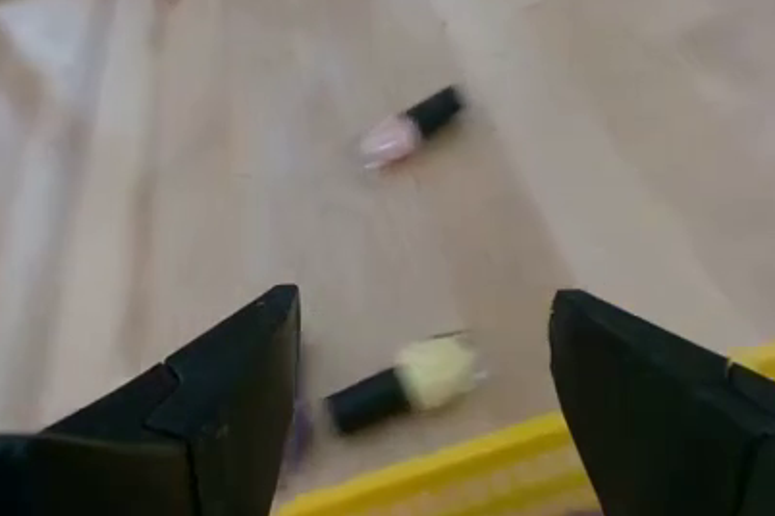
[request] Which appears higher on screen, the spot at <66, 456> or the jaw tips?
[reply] the jaw tips
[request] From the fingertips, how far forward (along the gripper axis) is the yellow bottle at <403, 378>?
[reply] 9.0cm
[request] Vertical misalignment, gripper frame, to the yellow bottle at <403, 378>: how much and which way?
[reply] down 8.1cm
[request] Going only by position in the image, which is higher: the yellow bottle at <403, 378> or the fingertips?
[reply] the fingertips
